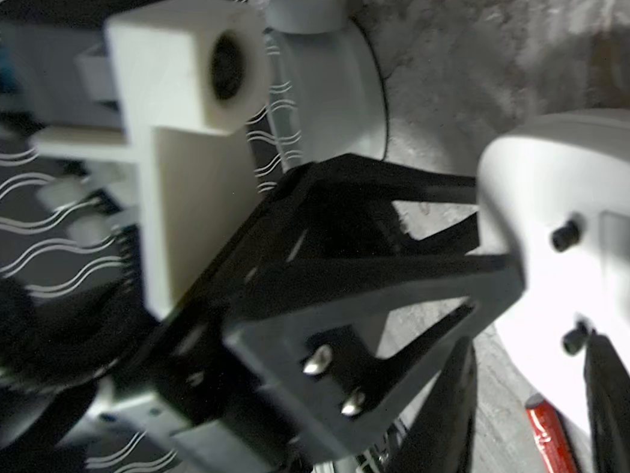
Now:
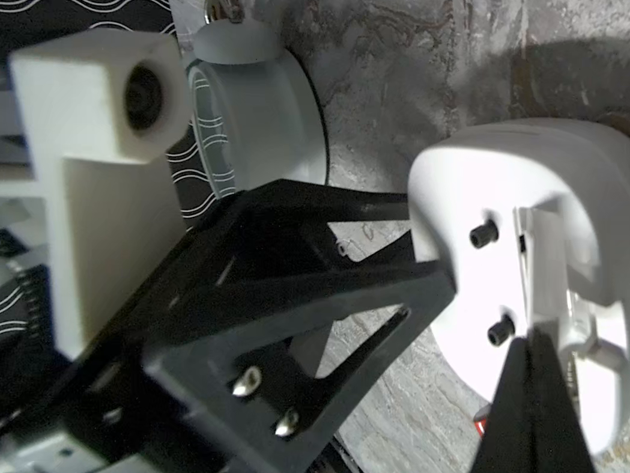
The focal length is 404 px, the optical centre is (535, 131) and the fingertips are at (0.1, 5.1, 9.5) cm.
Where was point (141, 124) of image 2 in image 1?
[225, 95]
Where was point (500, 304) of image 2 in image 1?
[575, 310]
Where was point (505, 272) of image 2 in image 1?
[585, 278]
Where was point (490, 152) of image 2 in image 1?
[578, 148]
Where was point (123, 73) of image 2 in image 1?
[209, 43]
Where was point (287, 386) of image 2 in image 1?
[354, 366]
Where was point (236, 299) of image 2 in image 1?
[311, 277]
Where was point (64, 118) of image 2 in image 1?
[155, 86]
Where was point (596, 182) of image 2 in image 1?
out of view
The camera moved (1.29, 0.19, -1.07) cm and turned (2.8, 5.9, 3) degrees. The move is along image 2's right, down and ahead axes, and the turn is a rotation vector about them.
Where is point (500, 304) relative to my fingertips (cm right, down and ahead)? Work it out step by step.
Match in image 1: (575, 310)
Lens distortion: small
Without the rotation = (575, 310) rotated by (-2.8, -5.9, -3) degrees = (544, 332)
Shift in x = 544 - 500 = 44 px
Pixels from centre = 544 - 535 = 9 px
Depth = (focal length * move right - pixels from centre * move ahead) / shift = (404 * 1.29 - 9 * (-1.07)) / 44 = (521.16 - (-9.63)) / 44 = 530.79 / 44 = 12.1 cm
Right of the camera: about -1.1 cm
Down from the camera: about 4.8 cm
From the fingertips = (right, down, depth) - fingertips = (-1.1, 4.8, 12.1) - (0.1, 5.1, 9.5) = (-1.2, -0.3, 2.6) cm
Between the fingers? no
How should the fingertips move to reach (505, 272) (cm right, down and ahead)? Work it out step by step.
Match in image 1: (585, 278)
Lens distortion: small
Without the rotation = (585, 278) rotated by (-2.8, -5.9, -3) degrees = (552, 298)
Shift in x = 552 - 505 = 47 px
Pixels from centre = 552 - 535 = 17 px
Depth = (focal length * move right - pixels from centre * move ahead) / shift = (404 * 1.29 - 17 * (-1.07)) / 47 = (521.16 - (-18.19)) / 47 = 539.35 / 47 = 11.5 cm
Right of the camera: about -0.9 cm
Down from the camera: about 3.7 cm
From the fingertips = (right, down, depth) - fingertips = (-0.9, 3.7, 11.5) - (0.1, 5.1, 9.5) = (-1.0, -1.4, 2.0) cm
Between the fingers? no
